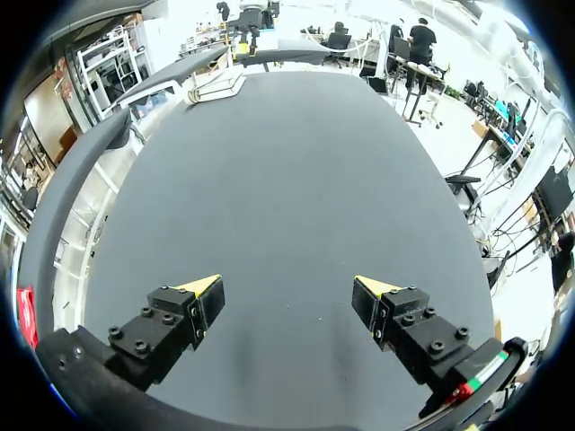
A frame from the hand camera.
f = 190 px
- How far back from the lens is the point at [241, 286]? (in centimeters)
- 20.4 cm
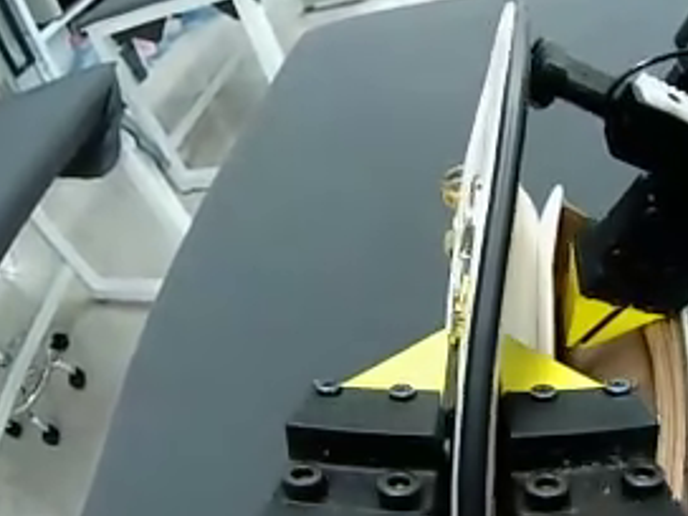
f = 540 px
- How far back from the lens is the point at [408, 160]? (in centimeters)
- 48.6 cm
